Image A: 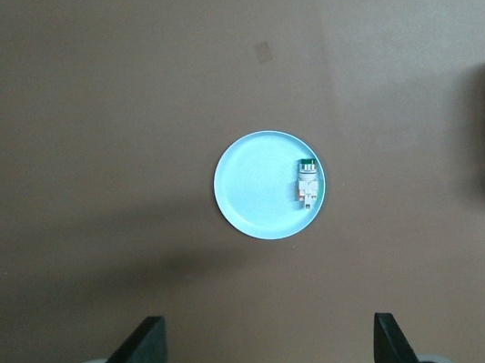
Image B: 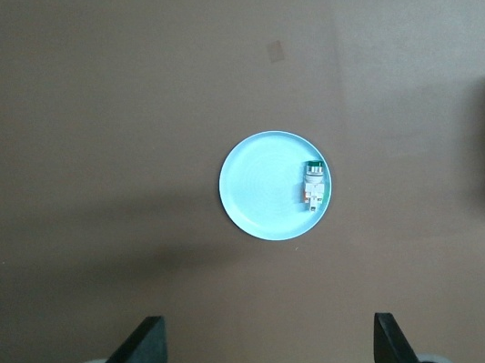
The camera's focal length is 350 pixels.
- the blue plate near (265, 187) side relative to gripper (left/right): Left.
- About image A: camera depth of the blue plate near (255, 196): 23.9 in.
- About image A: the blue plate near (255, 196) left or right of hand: Left.
